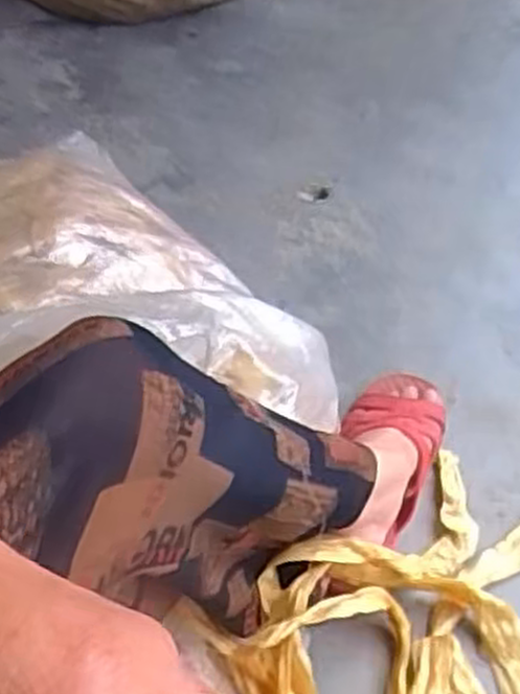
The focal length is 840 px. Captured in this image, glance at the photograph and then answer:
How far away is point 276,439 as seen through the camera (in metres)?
0.575

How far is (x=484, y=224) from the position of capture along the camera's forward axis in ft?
3.474

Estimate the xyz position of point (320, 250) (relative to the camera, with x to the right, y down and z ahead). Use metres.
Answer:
(0.067, -0.114, 1.018)

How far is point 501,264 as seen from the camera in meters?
1.019

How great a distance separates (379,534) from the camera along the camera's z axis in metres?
0.737

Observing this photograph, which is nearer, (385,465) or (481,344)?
(385,465)

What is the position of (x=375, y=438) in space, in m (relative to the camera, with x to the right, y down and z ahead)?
(0.095, 0.079, 0.740)

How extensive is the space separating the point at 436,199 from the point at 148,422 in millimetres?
755

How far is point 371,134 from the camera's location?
116.3cm

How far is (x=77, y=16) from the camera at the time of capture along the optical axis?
130.4 cm

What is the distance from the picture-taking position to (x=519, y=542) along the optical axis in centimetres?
79.1

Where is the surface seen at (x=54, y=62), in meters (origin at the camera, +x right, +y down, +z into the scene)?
(-0.306, -0.425, 1.221)

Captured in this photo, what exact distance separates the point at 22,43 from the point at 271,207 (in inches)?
20.36

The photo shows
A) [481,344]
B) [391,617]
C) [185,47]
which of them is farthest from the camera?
[185,47]

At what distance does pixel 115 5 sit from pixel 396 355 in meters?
0.717

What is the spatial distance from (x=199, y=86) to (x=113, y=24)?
192mm

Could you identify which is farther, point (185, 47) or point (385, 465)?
point (185, 47)

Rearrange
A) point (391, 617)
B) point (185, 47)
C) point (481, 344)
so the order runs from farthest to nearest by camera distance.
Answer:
point (185, 47), point (481, 344), point (391, 617)

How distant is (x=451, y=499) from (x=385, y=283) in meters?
0.288

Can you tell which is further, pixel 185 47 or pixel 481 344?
pixel 185 47

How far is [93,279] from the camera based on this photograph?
0.774m

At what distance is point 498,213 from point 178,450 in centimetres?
73.7

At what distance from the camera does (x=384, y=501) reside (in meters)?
0.717
